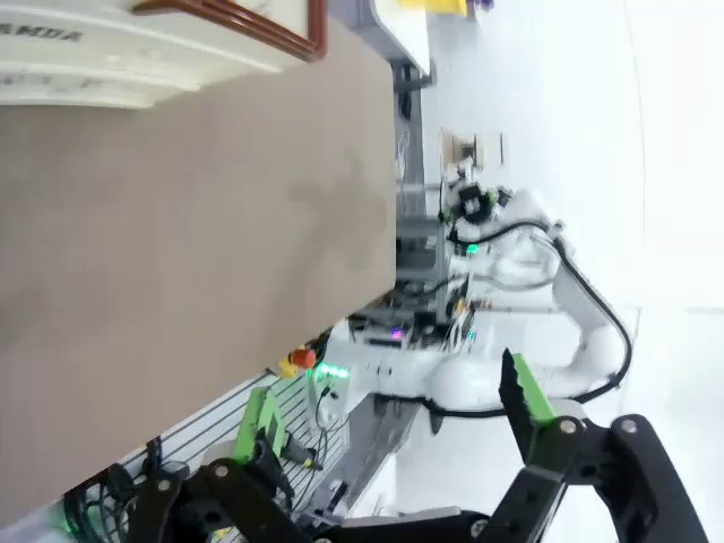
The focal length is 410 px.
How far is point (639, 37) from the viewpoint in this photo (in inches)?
120.17

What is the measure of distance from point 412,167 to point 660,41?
318.2 cm

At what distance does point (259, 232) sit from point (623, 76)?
14.517ft

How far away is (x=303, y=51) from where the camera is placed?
0.815 ft

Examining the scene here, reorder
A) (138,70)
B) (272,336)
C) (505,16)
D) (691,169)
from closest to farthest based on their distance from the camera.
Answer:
(138,70), (272,336), (691,169), (505,16)

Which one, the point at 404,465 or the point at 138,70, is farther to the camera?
the point at 404,465

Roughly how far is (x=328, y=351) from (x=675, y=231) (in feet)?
13.87

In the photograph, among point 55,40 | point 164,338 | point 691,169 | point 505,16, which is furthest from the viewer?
point 505,16

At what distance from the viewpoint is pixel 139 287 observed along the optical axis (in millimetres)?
364

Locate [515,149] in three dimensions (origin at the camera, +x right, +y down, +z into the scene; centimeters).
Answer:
(161.0, -135.5, 399.5)

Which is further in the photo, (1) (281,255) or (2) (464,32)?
(2) (464,32)

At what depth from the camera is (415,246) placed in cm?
311.9

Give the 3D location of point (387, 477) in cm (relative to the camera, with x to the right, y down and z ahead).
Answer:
(8.1, 65.8, 124.2)

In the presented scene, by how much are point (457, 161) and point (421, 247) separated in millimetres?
744

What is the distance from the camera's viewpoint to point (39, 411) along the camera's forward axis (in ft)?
0.83

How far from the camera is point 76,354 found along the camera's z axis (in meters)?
0.29

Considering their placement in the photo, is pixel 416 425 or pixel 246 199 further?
pixel 416 425

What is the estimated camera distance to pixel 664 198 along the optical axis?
340.5 centimetres

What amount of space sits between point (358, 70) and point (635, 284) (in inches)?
166.06

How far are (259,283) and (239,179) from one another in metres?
0.15

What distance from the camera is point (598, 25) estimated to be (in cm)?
321.3

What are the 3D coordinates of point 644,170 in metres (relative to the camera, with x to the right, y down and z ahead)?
(2.905, -1.113, 3.437)

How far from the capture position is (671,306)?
11.869ft
